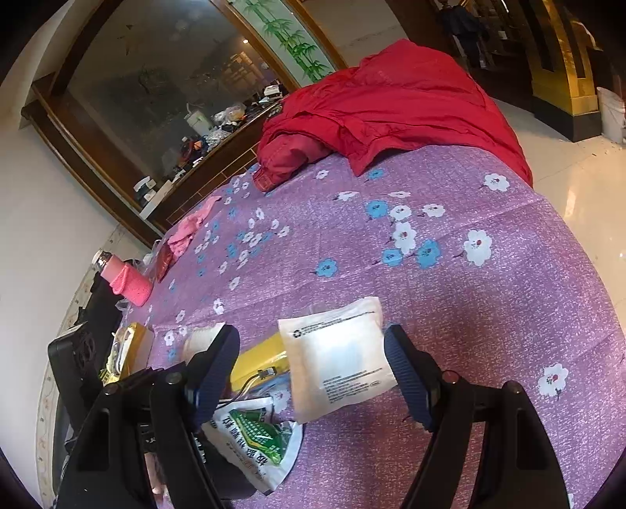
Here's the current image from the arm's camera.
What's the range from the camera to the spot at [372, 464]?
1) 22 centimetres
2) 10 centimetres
2) 10 centimetres
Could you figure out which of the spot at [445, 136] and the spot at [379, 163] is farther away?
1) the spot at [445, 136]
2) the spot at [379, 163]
2) the spot at [379, 163]
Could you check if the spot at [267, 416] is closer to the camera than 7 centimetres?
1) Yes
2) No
2) No
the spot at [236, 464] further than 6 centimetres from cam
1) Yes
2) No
1) Yes
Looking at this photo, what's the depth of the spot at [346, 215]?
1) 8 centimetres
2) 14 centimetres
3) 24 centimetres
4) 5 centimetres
3) 24 centimetres
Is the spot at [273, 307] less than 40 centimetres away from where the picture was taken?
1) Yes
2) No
1) Yes
